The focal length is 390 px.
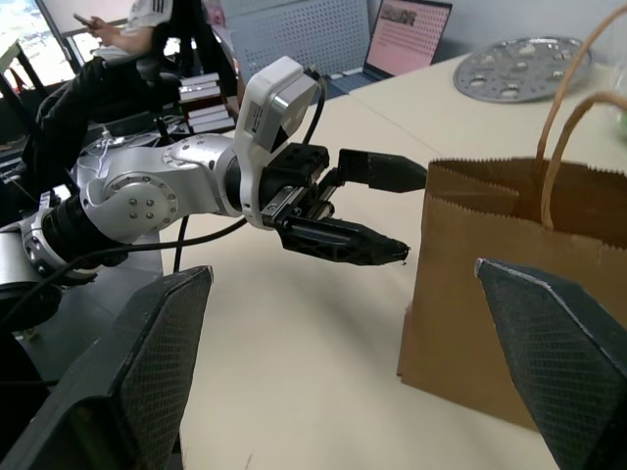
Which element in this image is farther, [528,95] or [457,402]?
[528,95]

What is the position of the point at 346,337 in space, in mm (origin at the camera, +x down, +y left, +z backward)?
(85, -32, -321)

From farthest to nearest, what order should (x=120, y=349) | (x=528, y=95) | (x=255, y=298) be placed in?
(x=528, y=95) > (x=255, y=298) > (x=120, y=349)

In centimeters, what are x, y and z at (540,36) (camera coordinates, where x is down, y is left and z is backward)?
(-35.6, -41.7, -68.2)

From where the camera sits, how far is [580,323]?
6.6cm

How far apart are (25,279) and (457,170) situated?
1.051 ft

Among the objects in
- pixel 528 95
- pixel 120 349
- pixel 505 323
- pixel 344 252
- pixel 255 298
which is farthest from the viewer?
pixel 528 95

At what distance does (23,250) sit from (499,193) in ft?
1.129

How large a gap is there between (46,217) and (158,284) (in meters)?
0.275

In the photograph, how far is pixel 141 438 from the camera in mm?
63

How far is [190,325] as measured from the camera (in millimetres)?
86

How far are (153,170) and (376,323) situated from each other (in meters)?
0.213

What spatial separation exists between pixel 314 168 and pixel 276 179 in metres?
0.028

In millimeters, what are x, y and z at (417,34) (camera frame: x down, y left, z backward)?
(-490, -269, -933)

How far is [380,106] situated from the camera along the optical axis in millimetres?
665

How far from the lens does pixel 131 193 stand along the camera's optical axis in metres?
0.266

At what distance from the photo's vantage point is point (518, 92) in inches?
23.60

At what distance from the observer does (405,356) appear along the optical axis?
27.3cm

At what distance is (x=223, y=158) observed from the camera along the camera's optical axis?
0.879 feet

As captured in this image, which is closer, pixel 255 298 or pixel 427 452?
pixel 427 452

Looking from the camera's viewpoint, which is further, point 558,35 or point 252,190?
point 558,35

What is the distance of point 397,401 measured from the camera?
0.275 meters

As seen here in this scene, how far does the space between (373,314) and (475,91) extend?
0.488 m
